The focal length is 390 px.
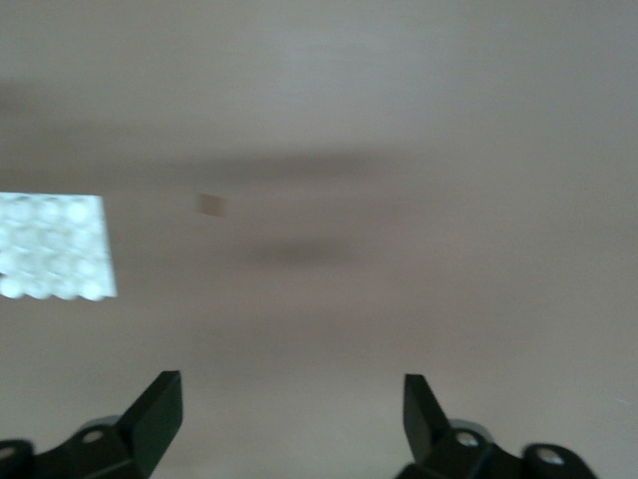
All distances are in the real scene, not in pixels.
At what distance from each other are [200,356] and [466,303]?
35.0 centimetres

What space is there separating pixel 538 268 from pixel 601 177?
0.123 metres

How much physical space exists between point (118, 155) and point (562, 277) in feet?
1.782

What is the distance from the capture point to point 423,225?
0.450 meters

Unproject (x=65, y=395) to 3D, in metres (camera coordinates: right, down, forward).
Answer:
(-0.355, 0.214, 0.529)

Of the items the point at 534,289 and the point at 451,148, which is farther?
the point at 534,289

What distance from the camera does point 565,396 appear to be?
53.3cm

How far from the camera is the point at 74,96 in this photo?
1.319ft

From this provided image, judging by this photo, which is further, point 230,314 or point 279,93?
point 230,314

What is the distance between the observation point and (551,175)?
43.0 cm

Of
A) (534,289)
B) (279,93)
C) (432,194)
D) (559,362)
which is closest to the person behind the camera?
(279,93)

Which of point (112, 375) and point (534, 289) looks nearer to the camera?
point (534, 289)

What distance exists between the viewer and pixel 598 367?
0.517 metres

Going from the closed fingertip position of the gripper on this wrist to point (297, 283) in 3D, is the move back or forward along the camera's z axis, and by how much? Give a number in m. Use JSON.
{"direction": "forward", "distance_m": 0.310}

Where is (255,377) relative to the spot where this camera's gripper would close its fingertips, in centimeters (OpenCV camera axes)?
(-7.8, 12.5, 35.7)

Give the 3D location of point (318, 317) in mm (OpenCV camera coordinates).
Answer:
(-4, 97, 490)

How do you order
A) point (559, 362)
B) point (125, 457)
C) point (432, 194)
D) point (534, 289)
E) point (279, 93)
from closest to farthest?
point (125, 457), point (279, 93), point (432, 194), point (534, 289), point (559, 362)

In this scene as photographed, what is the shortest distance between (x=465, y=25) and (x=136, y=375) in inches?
22.69

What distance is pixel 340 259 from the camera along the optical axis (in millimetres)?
464

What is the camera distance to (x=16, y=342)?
0.501 meters

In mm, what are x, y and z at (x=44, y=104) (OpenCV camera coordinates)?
(-294, -145, 405)

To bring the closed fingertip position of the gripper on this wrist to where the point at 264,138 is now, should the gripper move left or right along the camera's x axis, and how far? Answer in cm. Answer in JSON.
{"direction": "left", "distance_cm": 5.1}

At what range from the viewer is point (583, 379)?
1.716 ft

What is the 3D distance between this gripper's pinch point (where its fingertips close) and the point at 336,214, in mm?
297

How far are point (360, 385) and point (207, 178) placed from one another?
0.336 metres

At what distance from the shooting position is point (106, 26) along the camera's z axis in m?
0.381

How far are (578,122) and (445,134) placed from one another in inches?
5.67
